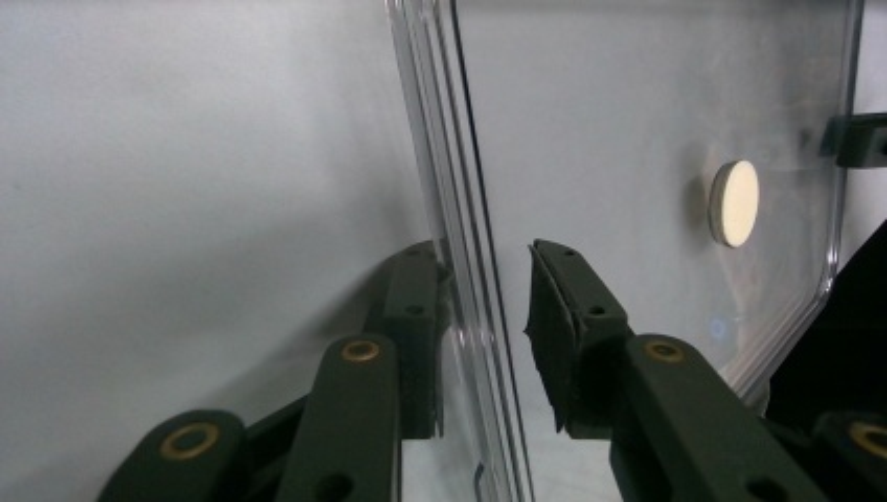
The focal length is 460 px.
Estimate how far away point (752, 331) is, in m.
0.239
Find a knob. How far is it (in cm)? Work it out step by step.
Location: (735, 201)
Edges: (733, 162), (733, 247)
Size in the image = 247 - 162 = 85 px
Real size ≈ 3.7 cm
Distance from the camera = focal length × real size / size in the image = 460 × 3.7 / 85 = 20.0 cm
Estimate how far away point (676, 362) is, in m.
0.067
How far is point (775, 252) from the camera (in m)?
0.253
